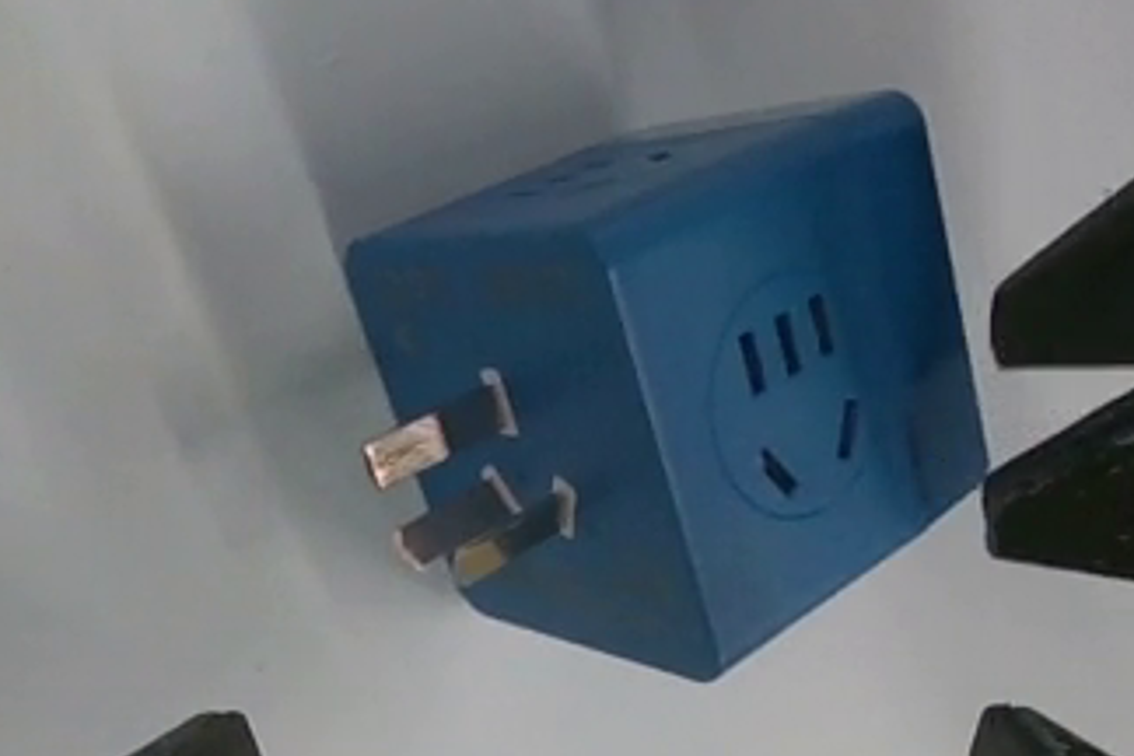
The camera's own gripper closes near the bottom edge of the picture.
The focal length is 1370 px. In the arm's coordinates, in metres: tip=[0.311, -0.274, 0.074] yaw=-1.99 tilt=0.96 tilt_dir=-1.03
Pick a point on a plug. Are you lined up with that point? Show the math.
Plug: at (670, 355)
Spot straight below the gripper: (330, 657)
Gap right in the image ~ 0.015 m
Gap up in the image ~ 0.043 m
Image right, in the arm's axes = (cos(yaw), sin(yaw)) = (cos(-1.99), sin(-1.99)) = (-0.407, -0.913)
Image up, in the arm's axes = (-sin(yaw), cos(yaw)) = (0.913, -0.407)
Move = gap right * image right + gap up * image up = 0.015 * (-0.407, -0.913) + 0.043 * (0.913, -0.407) = (0.033, -0.031) m
Goal = tip + move = (0.311, -0.274) + (0.033, -0.031) = (0.344, -0.305) m
Length of the move = sqrt(0.033**2 + (-0.031)**2) = 0.045 m
Lined up (within 0.02 m)? 0.045 >= 0.02, so no
